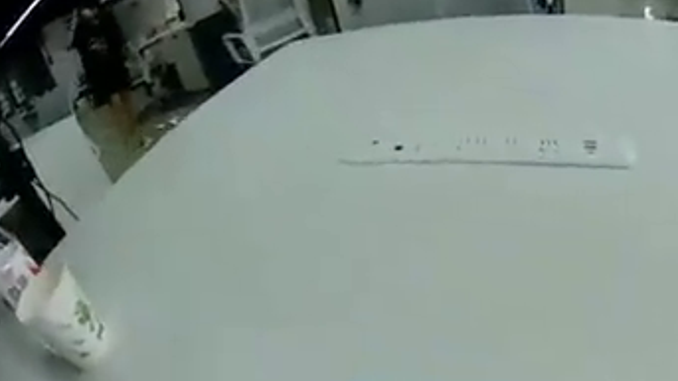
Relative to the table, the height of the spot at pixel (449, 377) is 0.00 m.
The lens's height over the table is 0.22 m.
